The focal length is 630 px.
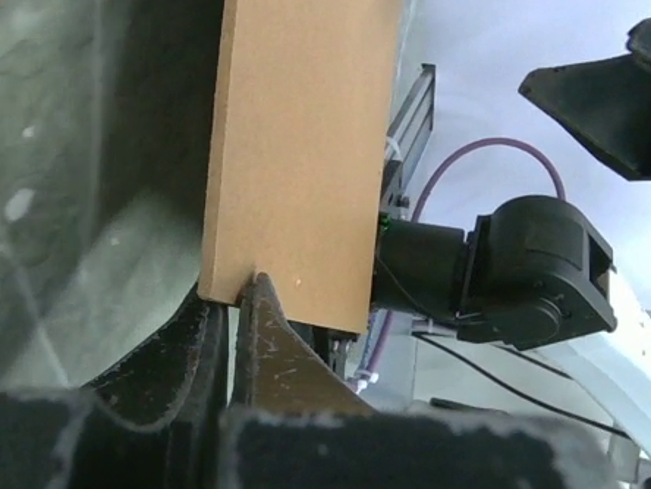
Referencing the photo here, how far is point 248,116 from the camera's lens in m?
0.14

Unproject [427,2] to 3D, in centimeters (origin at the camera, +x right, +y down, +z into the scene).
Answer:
(9.8, -23.6, 61.4)

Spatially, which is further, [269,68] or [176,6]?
[176,6]

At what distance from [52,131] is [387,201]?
37.5cm

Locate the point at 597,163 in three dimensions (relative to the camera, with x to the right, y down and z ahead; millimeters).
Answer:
(270, -82, 656)

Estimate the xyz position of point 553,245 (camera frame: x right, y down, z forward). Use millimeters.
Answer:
(133, 0, 386)

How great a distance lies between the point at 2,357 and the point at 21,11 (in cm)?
7.3

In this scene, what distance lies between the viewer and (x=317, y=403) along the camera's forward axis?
8.0cm

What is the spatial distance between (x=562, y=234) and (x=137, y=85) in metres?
0.30

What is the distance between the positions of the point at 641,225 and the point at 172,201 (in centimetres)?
61.8

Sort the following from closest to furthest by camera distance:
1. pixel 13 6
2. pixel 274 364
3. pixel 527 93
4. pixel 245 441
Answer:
1. pixel 245 441
2. pixel 274 364
3. pixel 13 6
4. pixel 527 93

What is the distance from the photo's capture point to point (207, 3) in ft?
0.64

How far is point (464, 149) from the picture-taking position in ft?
2.18

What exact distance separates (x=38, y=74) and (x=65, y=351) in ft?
0.22

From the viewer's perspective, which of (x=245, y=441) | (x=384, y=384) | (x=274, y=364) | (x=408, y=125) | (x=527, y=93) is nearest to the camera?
(x=245, y=441)

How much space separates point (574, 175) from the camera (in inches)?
26.43

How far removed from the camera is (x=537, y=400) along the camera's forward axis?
814mm

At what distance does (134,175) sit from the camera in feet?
0.56

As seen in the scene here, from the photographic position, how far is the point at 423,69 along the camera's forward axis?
0.64m

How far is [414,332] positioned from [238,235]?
0.68 meters

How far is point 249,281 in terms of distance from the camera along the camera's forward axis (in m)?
0.14

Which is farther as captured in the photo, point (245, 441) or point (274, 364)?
point (274, 364)

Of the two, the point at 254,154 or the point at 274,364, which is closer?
the point at 274,364
